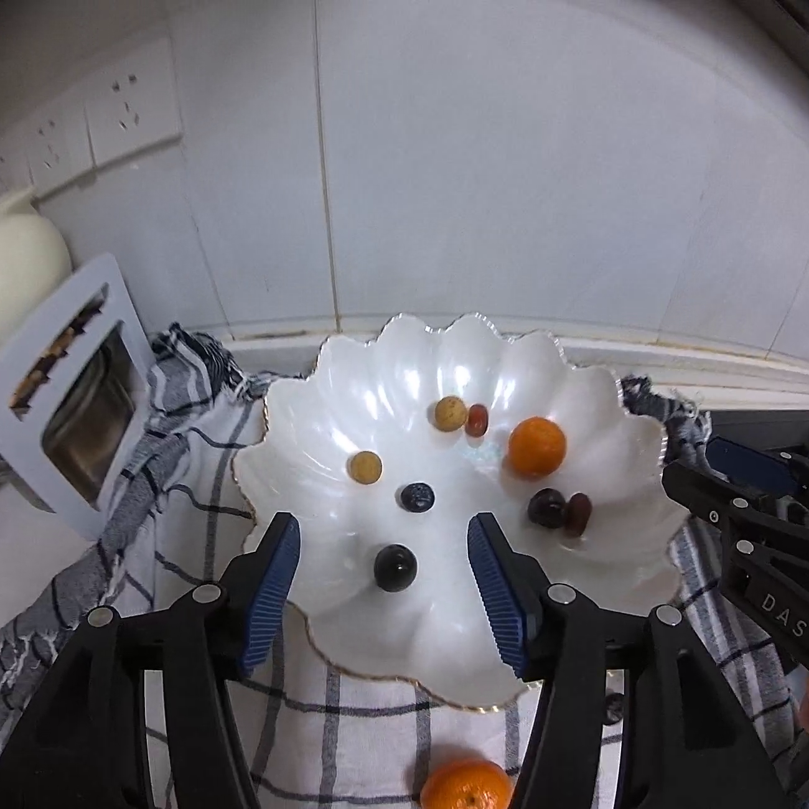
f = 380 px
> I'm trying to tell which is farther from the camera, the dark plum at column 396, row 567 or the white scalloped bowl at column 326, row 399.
The more distant is the white scalloped bowl.
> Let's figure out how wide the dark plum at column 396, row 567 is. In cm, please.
Maybe 2.6 centimeters.
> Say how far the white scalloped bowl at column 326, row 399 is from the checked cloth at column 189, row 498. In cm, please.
Roughly 13.1 centimeters in a straight line.
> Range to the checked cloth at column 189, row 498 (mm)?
262 millimeters from the camera.
